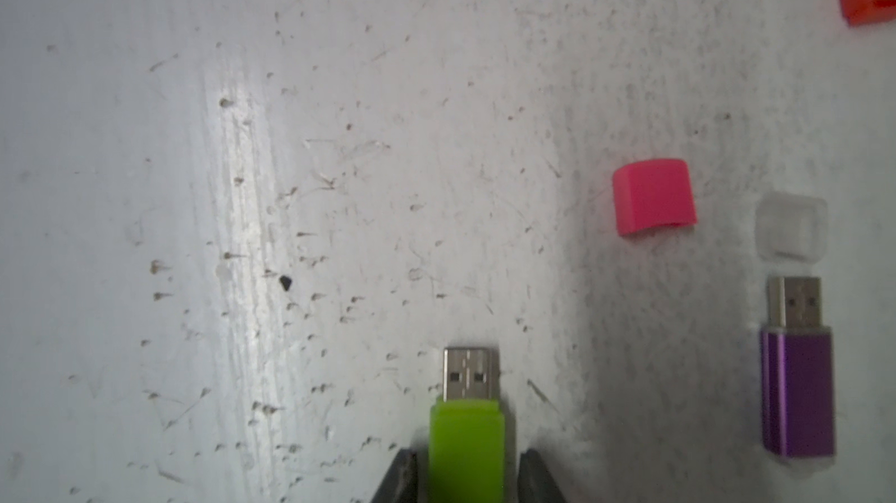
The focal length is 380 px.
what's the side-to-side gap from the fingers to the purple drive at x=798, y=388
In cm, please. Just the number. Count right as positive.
+8.7

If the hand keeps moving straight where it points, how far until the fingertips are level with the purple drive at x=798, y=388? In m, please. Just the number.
0.013

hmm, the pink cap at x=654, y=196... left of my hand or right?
right

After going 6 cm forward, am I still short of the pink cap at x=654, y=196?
no

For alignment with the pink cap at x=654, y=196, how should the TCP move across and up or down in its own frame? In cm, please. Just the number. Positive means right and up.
(+4.8, +5.7)

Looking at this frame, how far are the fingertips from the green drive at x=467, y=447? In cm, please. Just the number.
1.0

